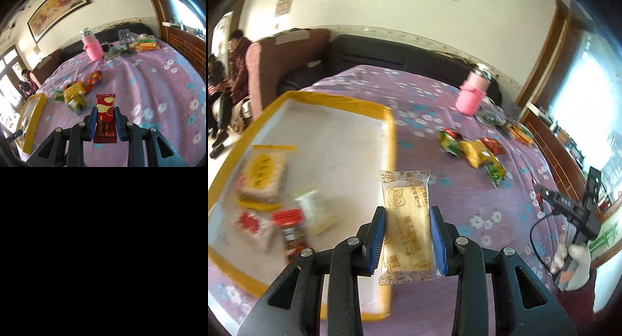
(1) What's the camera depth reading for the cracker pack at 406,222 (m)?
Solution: 0.115
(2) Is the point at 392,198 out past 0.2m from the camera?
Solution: no
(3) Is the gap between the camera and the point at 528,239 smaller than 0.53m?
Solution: yes
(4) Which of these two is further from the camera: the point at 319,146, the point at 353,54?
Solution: point at 353,54
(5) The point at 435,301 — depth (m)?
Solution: 0.129
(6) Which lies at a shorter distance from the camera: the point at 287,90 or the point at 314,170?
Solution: point at 314,170
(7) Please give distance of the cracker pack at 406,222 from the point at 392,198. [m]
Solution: 0.022
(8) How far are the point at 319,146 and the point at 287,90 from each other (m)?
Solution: 1.177
